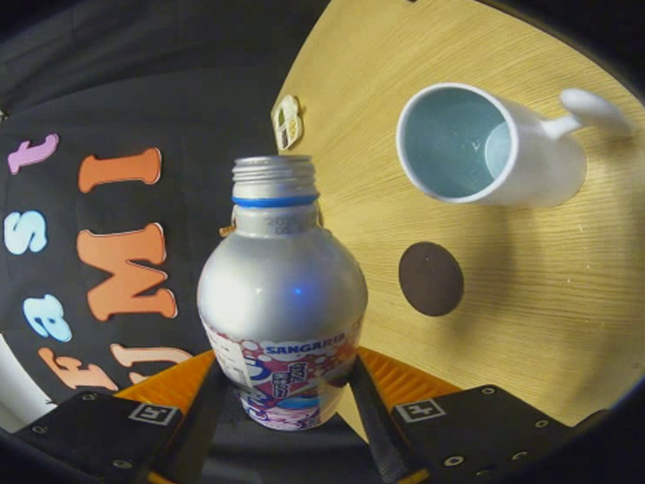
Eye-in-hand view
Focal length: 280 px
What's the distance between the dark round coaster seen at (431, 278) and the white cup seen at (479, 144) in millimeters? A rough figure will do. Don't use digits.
One hundred twenty-nine millimetres.

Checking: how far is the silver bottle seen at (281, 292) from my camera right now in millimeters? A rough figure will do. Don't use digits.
Eighty-three millimetres.

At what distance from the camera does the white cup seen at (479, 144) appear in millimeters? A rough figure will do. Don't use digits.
One hundred thirty-seven millimetres.

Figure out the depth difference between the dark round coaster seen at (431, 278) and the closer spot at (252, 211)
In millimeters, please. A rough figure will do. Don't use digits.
One hundred thirty-four millimetres.

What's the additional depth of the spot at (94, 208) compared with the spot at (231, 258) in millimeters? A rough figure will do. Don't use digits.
Four hundred thirty-four millimetres.

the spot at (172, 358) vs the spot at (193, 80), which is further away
The spot at (172, 358).

